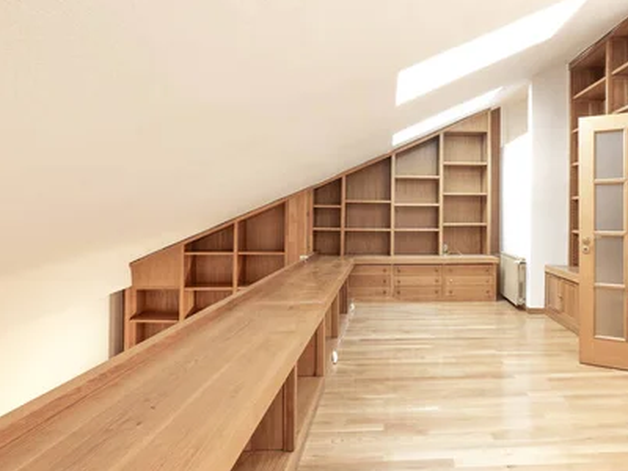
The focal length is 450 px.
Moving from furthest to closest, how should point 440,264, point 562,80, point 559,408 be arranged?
point 440,264
point 562,80
point 559,408

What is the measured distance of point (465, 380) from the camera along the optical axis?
3.08m

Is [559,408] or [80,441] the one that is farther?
[559,408]

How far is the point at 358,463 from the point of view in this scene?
2.12 metres

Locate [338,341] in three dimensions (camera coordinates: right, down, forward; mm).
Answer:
(217, 897, 3901)

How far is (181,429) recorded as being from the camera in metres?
1.06

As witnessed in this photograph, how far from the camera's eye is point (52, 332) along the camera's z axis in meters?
3.66

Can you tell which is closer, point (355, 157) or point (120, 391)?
point (120, 391)

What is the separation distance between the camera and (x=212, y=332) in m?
1.95

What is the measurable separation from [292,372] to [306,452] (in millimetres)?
445

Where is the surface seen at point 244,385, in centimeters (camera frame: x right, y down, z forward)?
(-20, 42, 133)

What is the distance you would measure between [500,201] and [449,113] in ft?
5.40

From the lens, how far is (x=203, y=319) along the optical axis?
213cm

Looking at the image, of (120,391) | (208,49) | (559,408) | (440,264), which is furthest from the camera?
(440,264)

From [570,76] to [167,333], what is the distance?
4.72m

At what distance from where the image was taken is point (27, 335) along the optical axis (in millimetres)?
3334

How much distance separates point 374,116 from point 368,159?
2604mm

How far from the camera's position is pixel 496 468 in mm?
2041

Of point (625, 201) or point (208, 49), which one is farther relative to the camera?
point (625, 201)

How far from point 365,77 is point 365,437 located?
177 centimetres

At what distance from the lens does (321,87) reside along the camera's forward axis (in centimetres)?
169

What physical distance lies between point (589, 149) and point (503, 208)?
251cm

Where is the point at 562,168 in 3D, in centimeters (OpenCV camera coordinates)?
(273, -73, 473)
